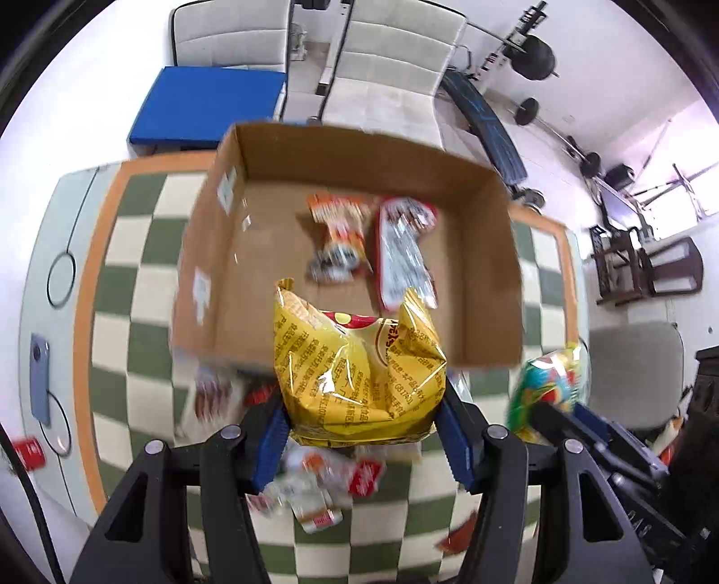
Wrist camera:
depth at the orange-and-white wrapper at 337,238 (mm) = 300
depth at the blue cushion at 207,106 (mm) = 516
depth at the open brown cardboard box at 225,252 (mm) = 288
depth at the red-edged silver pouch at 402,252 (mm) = 325
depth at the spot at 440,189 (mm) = 338
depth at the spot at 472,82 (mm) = 1296
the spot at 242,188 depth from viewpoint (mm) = 309
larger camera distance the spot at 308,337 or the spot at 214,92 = spot at 214,92
